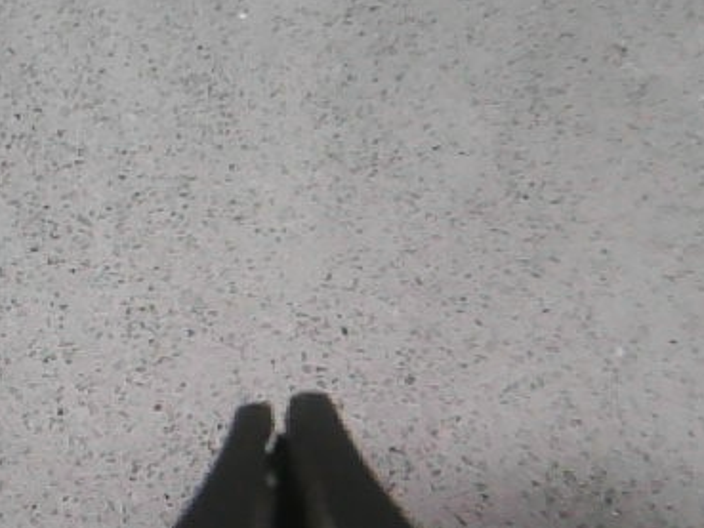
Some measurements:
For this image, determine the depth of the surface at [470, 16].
39.7 cm

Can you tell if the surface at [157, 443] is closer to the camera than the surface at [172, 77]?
Yes

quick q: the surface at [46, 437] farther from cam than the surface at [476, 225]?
No

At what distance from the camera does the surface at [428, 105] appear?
37.1 cm

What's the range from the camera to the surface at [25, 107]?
34.6 cm

